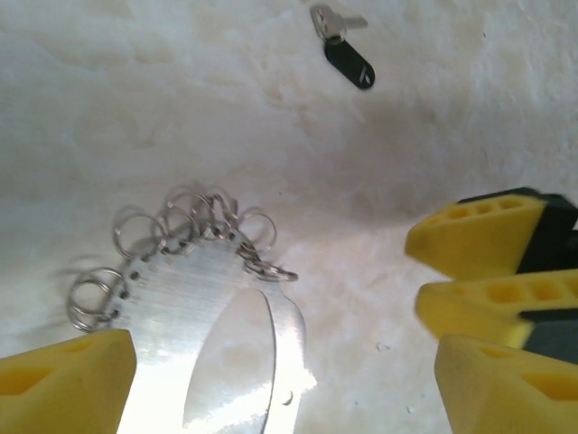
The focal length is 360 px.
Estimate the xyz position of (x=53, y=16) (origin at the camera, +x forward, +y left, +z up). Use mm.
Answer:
(164, 107, 94)

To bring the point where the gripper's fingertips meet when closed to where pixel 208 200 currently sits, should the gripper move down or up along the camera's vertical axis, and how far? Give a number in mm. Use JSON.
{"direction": "up", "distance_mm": 45}

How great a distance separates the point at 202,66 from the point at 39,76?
79 millimetres

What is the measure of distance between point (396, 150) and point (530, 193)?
113mm

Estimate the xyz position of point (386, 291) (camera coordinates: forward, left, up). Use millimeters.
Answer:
(255, -74, -51)

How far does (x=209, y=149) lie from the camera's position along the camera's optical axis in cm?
19.7

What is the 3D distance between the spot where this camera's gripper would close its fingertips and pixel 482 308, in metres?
0.07

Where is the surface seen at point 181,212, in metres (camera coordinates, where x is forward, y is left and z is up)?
(0.186, 0.053, 0.004)

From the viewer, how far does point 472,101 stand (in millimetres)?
335

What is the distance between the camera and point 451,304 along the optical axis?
127 mm

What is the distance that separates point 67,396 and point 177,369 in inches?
4.64

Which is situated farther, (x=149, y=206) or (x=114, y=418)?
(x=149, y=206)

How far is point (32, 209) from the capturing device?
153 millimetres

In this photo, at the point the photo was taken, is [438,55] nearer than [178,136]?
No

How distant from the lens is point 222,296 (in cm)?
19.3

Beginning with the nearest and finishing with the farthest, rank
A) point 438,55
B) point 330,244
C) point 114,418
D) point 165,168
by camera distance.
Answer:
point 114,418 < point 165,168 < point 330,244 < point 438,55

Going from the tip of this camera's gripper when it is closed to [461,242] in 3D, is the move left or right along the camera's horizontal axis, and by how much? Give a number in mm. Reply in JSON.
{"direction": "right", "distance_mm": 88}

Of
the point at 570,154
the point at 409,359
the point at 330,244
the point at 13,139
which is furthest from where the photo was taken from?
the point at 570,154

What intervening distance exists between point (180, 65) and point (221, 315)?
13.7 cm

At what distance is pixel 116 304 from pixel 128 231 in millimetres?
34

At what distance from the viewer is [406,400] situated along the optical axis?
0.26 m

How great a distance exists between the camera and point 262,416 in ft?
0.65

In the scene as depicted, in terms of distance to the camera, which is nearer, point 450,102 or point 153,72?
point 153,72

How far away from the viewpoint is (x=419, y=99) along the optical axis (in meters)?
0.29

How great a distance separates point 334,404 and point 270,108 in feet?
0.62

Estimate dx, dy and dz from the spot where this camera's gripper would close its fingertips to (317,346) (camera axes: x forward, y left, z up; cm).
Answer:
(12.7, -2.1, -4.5)

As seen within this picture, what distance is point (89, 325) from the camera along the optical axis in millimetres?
159
